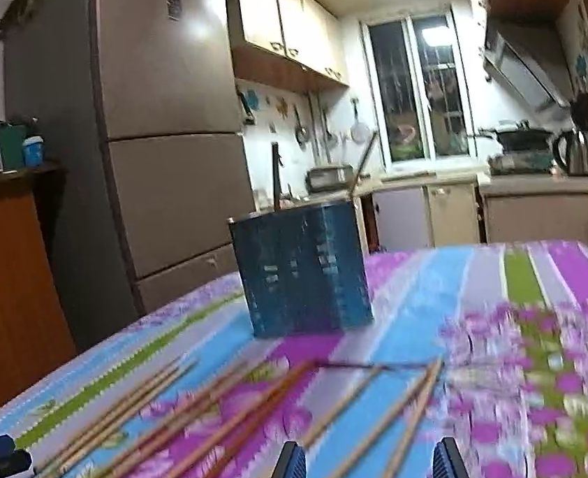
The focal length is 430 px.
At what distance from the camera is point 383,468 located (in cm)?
21.2

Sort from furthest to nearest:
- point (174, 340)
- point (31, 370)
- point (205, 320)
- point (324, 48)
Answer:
point (324, 48), point (31, 370), point (205, 320), point (174, 340)

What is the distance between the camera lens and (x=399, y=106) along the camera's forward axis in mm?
3484

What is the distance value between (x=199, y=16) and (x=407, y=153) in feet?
8.56

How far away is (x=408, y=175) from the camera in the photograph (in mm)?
3297

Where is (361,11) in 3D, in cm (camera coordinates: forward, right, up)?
(333.6, 47.9, 200.1)

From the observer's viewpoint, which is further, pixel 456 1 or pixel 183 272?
pixel 456 1

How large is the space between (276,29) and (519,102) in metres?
1.92

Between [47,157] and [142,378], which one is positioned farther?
[47,157]

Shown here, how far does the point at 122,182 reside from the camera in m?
0.98

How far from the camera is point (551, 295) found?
426 mm

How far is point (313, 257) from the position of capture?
44.6cm

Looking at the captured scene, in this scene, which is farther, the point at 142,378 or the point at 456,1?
the point at 456,1

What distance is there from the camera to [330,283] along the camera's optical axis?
0.45 meters

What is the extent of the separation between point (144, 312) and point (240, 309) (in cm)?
47.4

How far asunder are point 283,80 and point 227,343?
8.932 feet

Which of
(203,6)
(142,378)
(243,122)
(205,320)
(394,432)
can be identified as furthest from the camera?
(243,122)

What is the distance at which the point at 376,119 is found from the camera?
3497 mm

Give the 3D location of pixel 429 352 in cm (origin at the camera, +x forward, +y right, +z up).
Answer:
(35.1, 11.8, -9.7)

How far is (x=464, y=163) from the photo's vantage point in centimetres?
329.5

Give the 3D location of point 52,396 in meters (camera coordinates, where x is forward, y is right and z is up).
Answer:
(0.458, -0.315, -0.175)

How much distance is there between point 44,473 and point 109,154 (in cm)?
81.9

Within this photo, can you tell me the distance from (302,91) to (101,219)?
2688 millimetres
